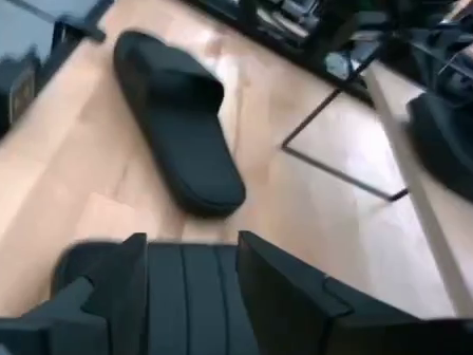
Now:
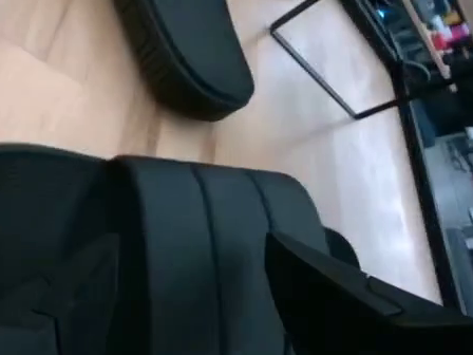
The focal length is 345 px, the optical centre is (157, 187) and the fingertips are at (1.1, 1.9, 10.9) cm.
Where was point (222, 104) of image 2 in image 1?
[221, 209]
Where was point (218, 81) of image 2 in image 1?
[217, 195]
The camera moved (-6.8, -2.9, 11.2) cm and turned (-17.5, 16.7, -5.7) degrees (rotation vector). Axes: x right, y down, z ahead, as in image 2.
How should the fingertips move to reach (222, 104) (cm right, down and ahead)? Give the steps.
Same point in image 1: (221, 209)
Lens distortion: small
Corrected for the turn = (221, 209) rotated by (17.5, -16.7, 5.7) degrees = (122, 103)
Shift in x = 122 − 222 = -100 px
Pixels from centre = 122 − 157 = -35 px
Depth = (focal length × move right − pixels from centre × move ahead) ÷ shift = (345 × (-6.8) − (-35) × 11.2) ÷ (-100) = (-2346 − (-392)) ÷ (-100) = -1954 ÷ (-100) = 19.5 cm
Right of the camera = (x − centre x) × depth ÷ focal length = (222 − 157) × 19.5 ÷ 345 = 3.7 cm
Down from the camera = (y − centre y) × depth ÷ focal length = (104 − 187) × 19.5 ÷ 345 = -4.7 cm
Offset = (right, down, depth) − fingertips = (3.7, -4.7, 19.5) − (1.1, 1.9, 10.9) = (2.6, -6.6, 8.6) cm
Would closing now pinch that exact spot? no
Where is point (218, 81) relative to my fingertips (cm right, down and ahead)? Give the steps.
Same point in image 1: (217, 195)
Lens distortion: small
Corrected for the turn = (217, 195) rotated by (17.5, -16.7, 5.7) degrees = (120, 88)
Shift in x = 120 − 218 = -98 px
Pixels from centre = 120 − 157 = -37 px
Depth = (focal length × move right − pixels from centre × move ahead) ÷ shift = (345 × (-6.8) − (-37) × 11.2) ÷ (-98) = (-2346 − (-414.4)) ÷ (-98) = -1931.6 ÷ (-98) = 19.7 cm
Right of the camera = (x − centre x) × depth ÷ focal length = (218 − 157) × 19.7 ÷ 345 = 3.5 cm
Down from the camera = (y − centre y) × depth ÷ focal length = (81 − 187) × 19.7 ÷ 345 = -6.1 cm
Offset = (right, down, depth) − fingertips = (3.5, -6.1, 19.7) − (1.1, 1.9, 10.9) = (2.4, -8.0, 8.8) cm
Would closing now pinch that exact spot? no
